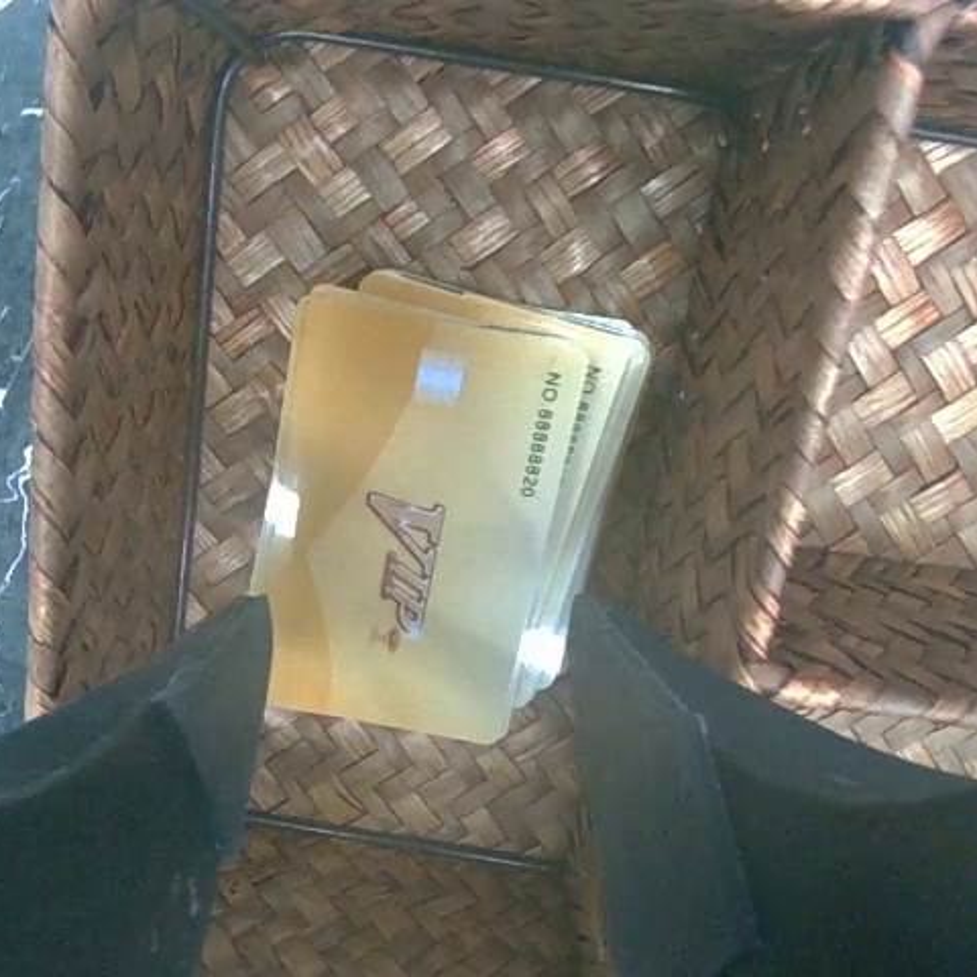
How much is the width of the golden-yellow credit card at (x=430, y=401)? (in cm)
About 5.8 cm, judging by the image.
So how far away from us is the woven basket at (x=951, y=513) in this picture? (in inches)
8.1 in, roughly.
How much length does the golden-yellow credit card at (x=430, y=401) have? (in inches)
Somewhere around 3.5 in.
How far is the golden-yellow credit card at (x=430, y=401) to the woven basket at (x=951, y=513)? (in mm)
Around 129 mm, point to point.
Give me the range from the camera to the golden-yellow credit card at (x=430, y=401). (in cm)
The camera is 17.7 cm from the golden-yellow credit card at (x=430, y=401).
